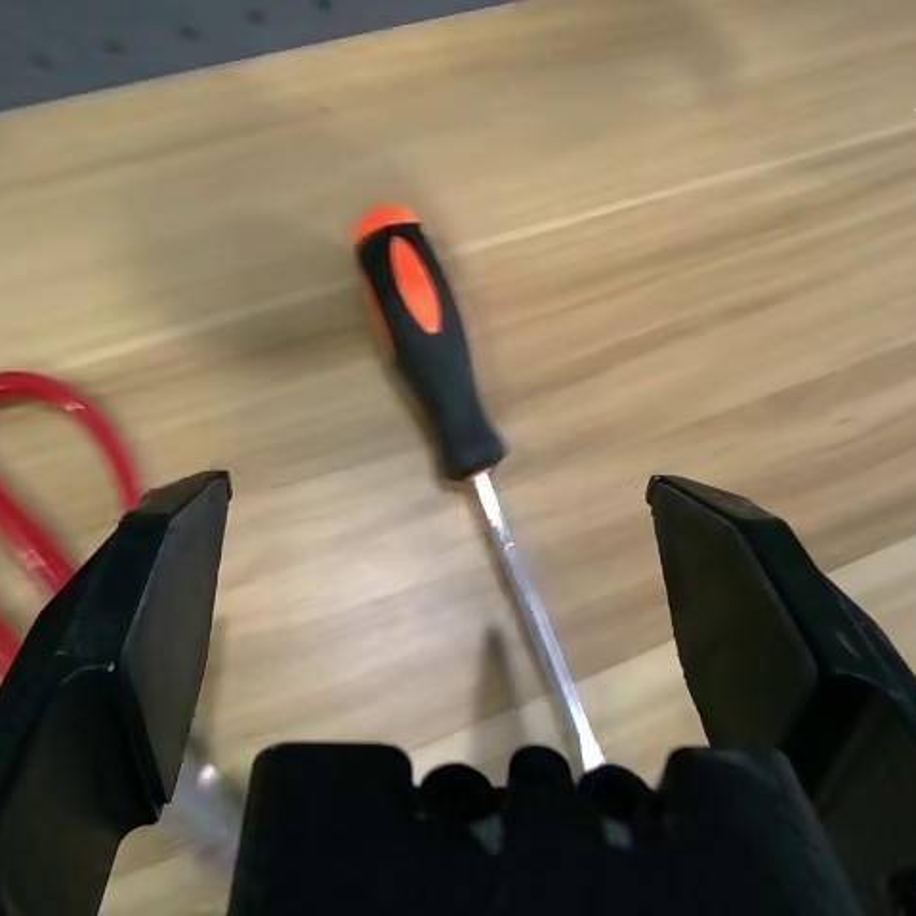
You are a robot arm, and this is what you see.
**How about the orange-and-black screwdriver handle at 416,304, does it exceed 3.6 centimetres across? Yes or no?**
No.

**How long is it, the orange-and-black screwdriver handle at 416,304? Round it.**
9 centimetres.

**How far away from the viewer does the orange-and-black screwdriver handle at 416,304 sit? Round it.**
22 centimetres.

